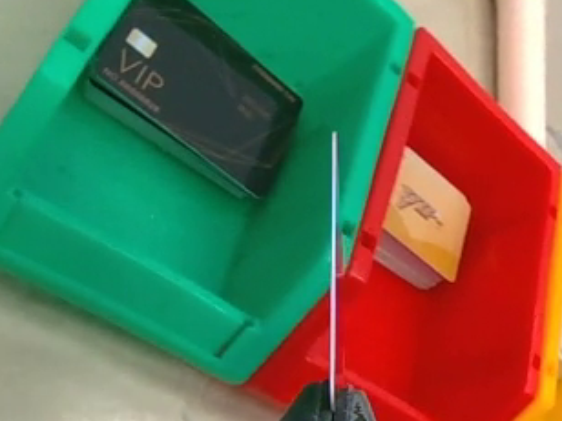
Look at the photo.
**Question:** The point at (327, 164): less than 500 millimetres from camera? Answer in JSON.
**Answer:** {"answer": true}

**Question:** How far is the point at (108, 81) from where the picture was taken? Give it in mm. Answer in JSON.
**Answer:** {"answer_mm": 295}

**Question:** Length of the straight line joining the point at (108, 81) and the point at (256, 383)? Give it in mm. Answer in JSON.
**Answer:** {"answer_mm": 133}

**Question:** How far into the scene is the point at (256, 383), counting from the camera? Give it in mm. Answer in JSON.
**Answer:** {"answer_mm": 287}

